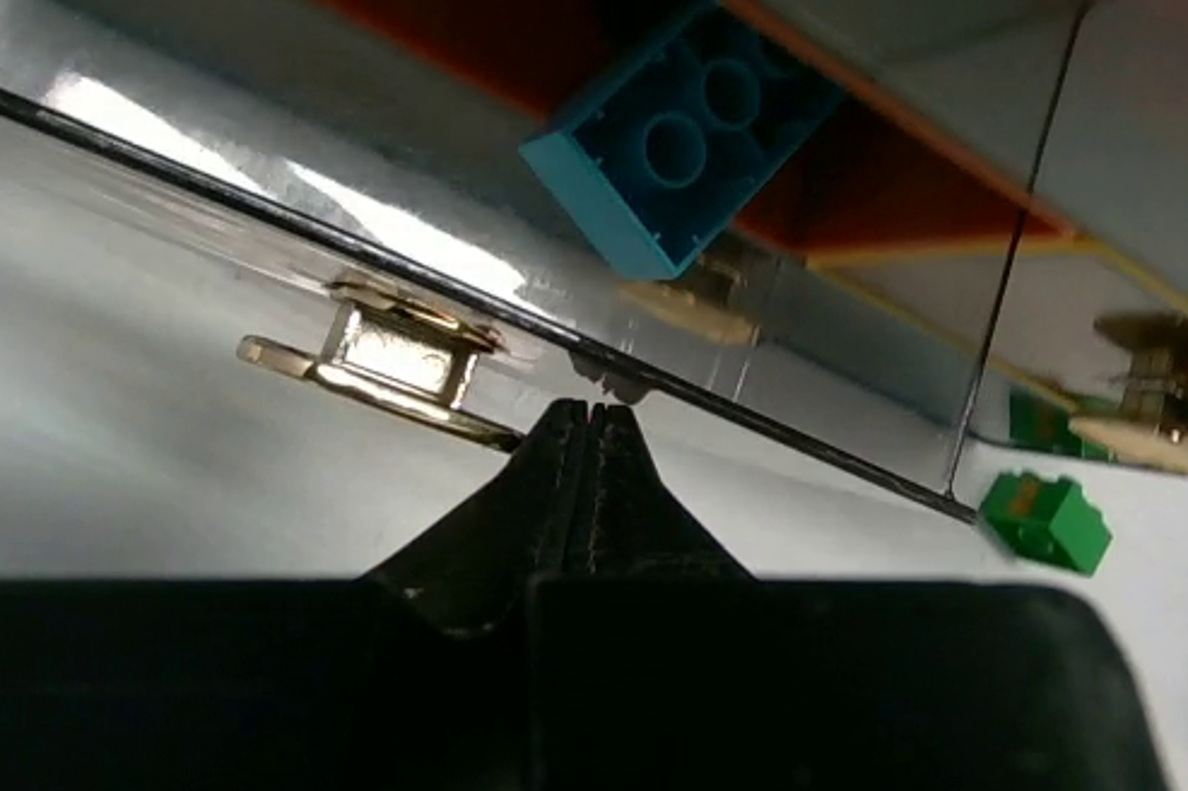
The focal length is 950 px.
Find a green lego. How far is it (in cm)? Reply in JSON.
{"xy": [1042, 519], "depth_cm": 33.1}
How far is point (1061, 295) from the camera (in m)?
0.173
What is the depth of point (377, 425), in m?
0.248
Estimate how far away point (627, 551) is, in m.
0.087
